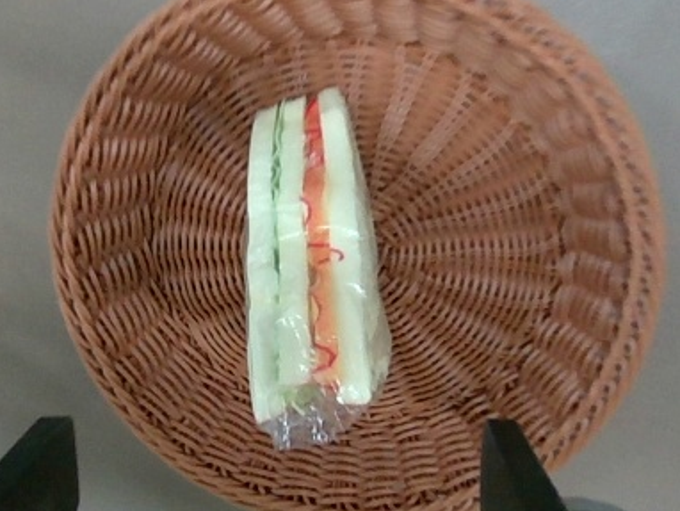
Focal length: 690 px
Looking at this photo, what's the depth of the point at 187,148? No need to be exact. 0.36 meters.
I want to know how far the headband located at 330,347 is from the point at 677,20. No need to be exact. Not found.
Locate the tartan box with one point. Not in frame.
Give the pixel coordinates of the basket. 545,307
